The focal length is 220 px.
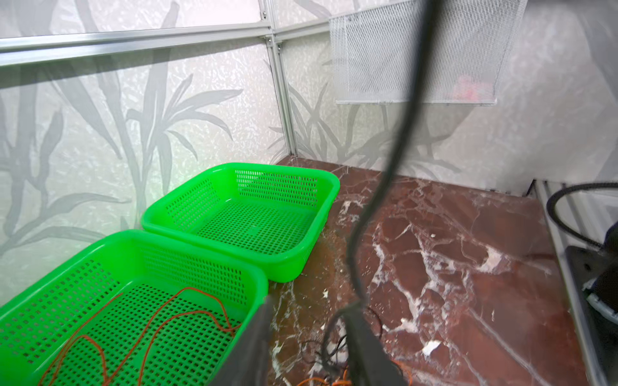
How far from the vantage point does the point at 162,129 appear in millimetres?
506

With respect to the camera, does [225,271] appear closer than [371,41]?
Yes

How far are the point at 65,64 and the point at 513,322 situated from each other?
2.592 ft

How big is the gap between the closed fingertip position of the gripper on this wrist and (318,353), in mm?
261

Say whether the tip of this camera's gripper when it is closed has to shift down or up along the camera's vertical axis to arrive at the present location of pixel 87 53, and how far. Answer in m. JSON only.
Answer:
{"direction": "up", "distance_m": 0.265}

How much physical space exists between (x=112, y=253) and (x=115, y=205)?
10.4cm

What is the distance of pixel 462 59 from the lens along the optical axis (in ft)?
1.371

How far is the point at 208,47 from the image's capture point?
1.829 feet

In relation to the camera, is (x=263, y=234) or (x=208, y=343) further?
(x=263, y=234)

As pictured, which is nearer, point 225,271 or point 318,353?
point 318,353

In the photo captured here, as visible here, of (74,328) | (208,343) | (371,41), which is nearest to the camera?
(208,343)

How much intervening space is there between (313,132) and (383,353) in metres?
0.785

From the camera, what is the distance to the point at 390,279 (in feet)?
1.223

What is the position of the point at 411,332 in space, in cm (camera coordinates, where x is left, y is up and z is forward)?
(-14.6, -18.6, 30.5)

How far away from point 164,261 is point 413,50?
0.627m

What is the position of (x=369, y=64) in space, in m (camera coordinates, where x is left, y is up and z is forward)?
(-0.143, 0.277, 0.502)

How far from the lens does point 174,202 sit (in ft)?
1.642

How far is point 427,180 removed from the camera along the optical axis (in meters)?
0.580

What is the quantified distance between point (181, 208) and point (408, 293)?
503 mm

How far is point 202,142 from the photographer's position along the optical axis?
0.593m

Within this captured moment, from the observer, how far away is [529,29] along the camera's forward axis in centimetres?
41.3

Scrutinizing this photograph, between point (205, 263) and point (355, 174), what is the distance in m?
0.461

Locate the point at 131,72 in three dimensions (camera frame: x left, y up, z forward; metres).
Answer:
(0.360, 0.228, 0.441)

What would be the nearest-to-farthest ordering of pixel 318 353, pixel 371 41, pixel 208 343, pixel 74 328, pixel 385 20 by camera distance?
pixel 318 353
pixel 208 343
pixel 74 328
pixel 385 20
pixel 371 41

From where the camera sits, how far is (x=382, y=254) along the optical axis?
0.415 metres

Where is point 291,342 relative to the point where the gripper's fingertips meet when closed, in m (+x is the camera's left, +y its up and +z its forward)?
(0.024, -0.154, 0.222)

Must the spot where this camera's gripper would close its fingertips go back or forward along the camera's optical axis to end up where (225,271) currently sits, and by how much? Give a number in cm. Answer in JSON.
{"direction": "forward", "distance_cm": 24.4}
